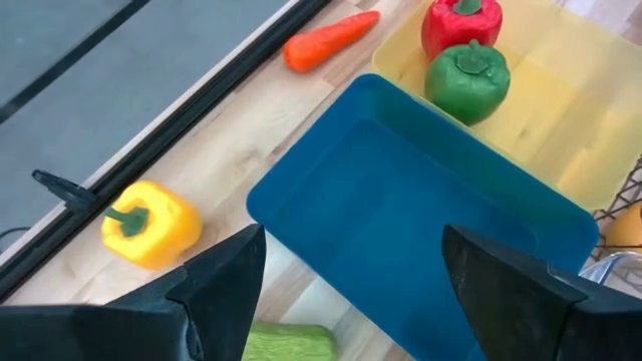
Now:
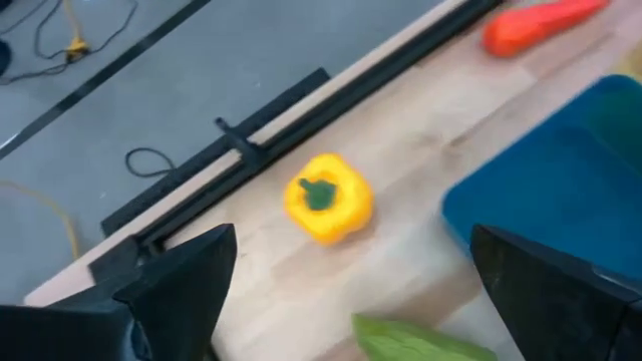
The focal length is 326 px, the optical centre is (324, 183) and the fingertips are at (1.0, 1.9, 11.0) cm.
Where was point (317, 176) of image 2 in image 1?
[130, 204]
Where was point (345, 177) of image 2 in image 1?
[156, 200]
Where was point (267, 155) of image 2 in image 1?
[97, 199]
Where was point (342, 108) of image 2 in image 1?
[169, 140]
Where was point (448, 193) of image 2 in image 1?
[252, 195]
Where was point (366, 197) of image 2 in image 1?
[181, 213]
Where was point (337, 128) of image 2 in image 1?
[168, 159]
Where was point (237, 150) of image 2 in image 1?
[60, 200]
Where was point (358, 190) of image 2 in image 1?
[171, 208]
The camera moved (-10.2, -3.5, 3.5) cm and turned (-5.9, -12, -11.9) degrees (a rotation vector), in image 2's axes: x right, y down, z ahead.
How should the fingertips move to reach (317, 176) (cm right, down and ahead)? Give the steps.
Match in image 1: (130, 204)
Lens distortion: small
With the camera's turn undone = (130, 204) rotated by (5.9, 12, 11.9) degrees = (215, 140)
Disparity in x = 215 − 317 = -102 px
Pixels from centre = 215 − 324 = -109 px
Depth = (focal length × move right − pixels from centre × move ahead) ÷ disparity = (326 × (-10.2) − (-109) × 3.5) ÷ (-102) = (-3325.2 − (-381.5)) ÷ (-102) = -2943.7 ÷ (-102) = 28.9 cm
Right of the camera = (x − centre x) × depth ÷ focal length = (317 − 324) × 28.9 ÷ 326 = -0.6 cm
Down from the camera = (y − centre y) × depth ÷ focal length = (176 − 183) × 28.9 ÷ 326 = -0.6 cm
From the fingertips = (right, down, depth) − fingertips = (-0.6, -0.6, 28.9) − (1.0, 1.9, 11.0) = (-1.6, -2.5, 17.9) cm
Is that point where the fingertips would close? no
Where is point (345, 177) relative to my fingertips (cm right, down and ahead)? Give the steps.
Match in image 1: (156, 200)
Lens distortion: small
With the camera's turn undone = (156, 200) rotated by (5.9, 12, 11.9) degrees = (238, 141)
Disparity in x = 238 − 345 = -107 px
Pixels from centre = 238 − 324 = -86 px
Depth = (focal length × move right − pixels from centre × move ahead) ÷ disparity = (326 × (-10.2) − (-86) × 3.5) ÷ (-107) = (-3325.2 − (-301)) ÷ (-107) = -3024.2 ÷ (-107) = 28.3 cm
Right of the camera = (x − centre x) × depth ÷ focal length = (345 − 324) × 28.3 ÷ 326 = 1.8 cm
Down from the camera = (y − centre y) × depth ÷ focal length = (177 − 183) × 28.3 ÷ 326 = -0.5 cm
From the fingertips = (right, down, depth) − fingertips = (1.8, -0.5, 28.3) − (1.0, 1.9, 11.0) = (0.8, -2.4, 17.3) cm
Is that point where the fingertips would close? no
